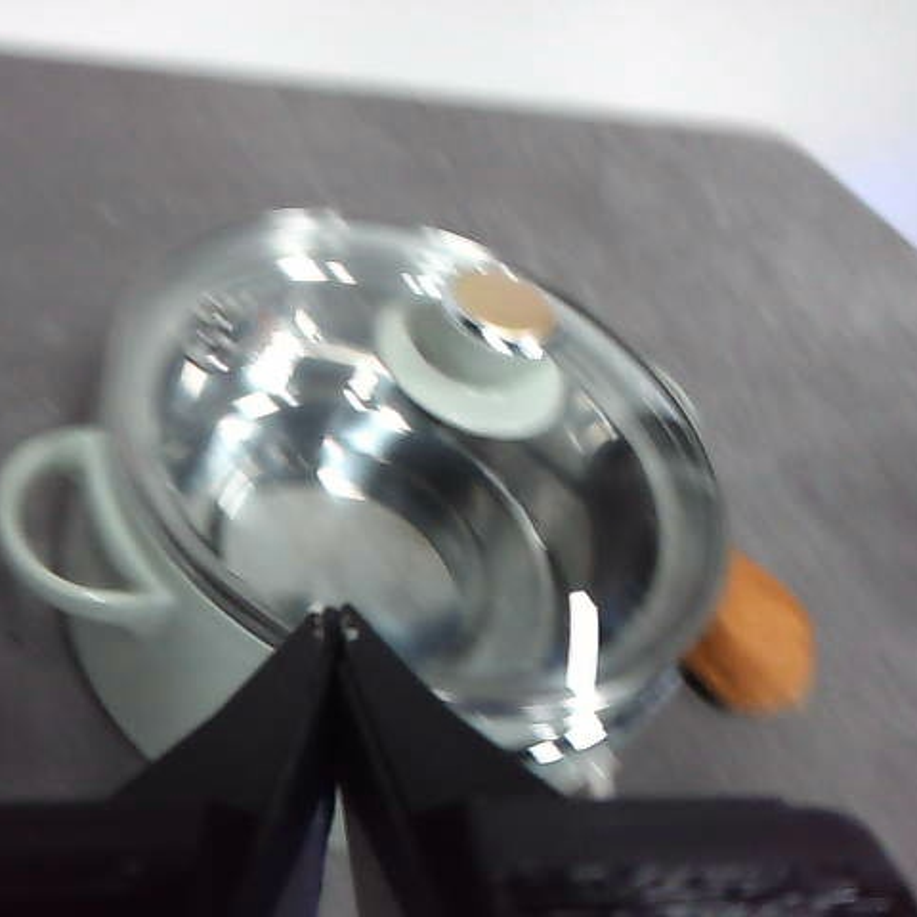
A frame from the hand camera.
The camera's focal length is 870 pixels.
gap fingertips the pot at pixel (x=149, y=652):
16.6 cm
